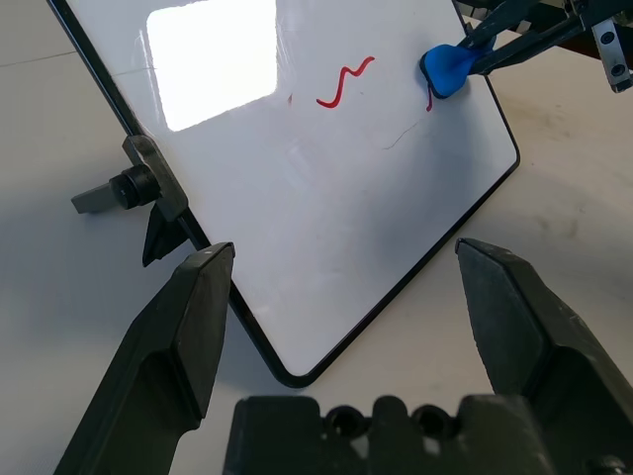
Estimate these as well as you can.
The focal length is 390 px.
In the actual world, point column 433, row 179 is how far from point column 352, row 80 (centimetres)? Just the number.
5.2
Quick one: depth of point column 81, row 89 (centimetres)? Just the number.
22.1
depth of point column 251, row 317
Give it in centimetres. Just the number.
10.4
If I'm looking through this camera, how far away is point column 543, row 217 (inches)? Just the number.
7.2
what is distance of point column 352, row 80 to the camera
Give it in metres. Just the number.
0.140
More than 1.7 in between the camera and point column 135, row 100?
Yes
